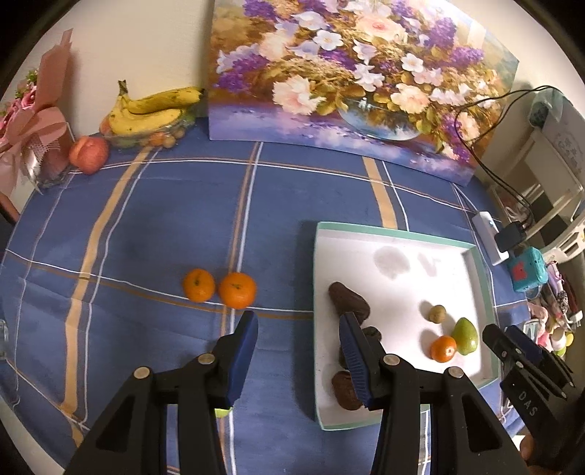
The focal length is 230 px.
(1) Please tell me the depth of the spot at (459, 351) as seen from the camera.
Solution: roughly 8.9 in
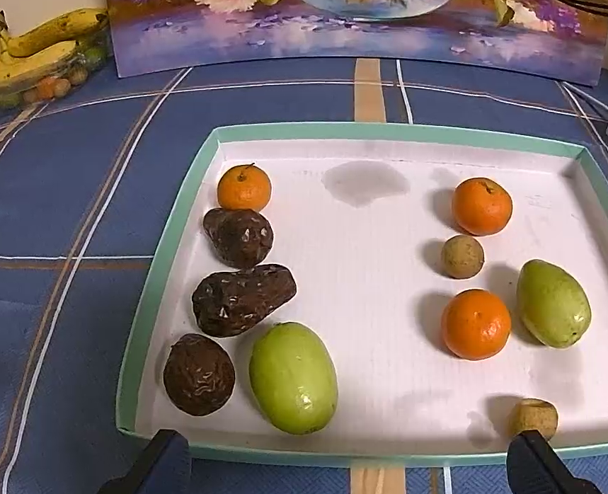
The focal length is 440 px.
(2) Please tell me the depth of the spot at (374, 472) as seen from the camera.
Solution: roughly 6.9 in
